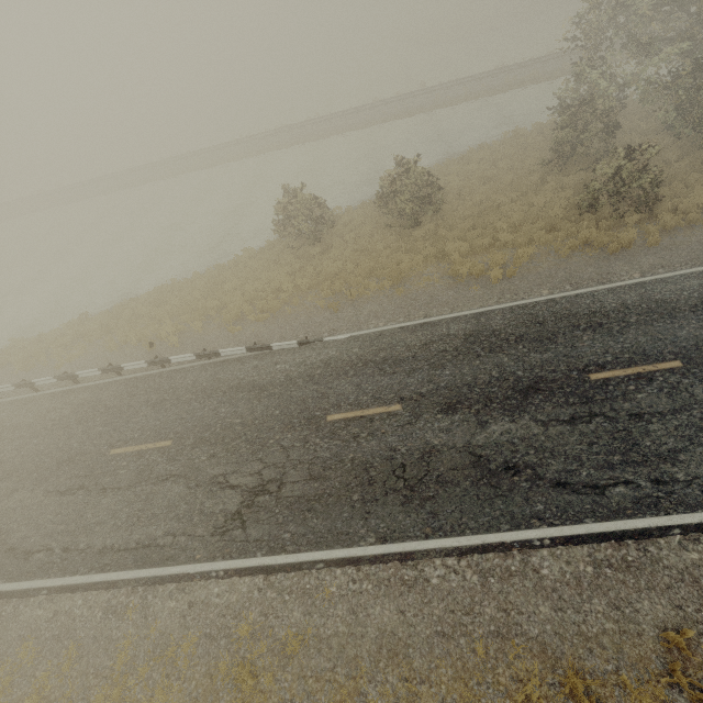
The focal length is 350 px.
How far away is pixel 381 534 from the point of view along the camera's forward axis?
8.12 metres

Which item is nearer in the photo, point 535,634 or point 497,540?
point 535,634

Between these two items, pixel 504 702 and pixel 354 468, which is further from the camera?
pixel 354 468

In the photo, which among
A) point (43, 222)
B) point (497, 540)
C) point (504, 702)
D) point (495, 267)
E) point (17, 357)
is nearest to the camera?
point (504, 702)

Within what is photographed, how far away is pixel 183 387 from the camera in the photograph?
42.8 feet

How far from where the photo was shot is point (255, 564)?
27.3 ft

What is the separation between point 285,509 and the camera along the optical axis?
29.6 ft

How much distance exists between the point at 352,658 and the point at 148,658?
4.53 meters

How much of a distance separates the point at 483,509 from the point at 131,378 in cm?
1368

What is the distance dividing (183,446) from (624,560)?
1149 centimetres

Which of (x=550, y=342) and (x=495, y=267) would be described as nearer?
(x=550, y=342)

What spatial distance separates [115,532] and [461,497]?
9282 mm

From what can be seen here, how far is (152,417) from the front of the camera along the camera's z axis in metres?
12.3

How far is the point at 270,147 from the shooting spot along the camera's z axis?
3444 centimetres

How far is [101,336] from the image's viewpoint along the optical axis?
1728 centimetres

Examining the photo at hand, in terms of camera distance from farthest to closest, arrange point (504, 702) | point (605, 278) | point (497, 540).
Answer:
point (605, 278) → point (497, 540) → point (504, 702)

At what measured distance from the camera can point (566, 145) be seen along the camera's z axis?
1684 centimetres

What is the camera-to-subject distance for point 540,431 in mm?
8852

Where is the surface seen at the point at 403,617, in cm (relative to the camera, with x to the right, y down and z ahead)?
(106, 541, 714)

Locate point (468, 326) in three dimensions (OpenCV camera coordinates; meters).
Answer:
(3.97, -0.84, 11.94)

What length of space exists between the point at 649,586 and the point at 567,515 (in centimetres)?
162
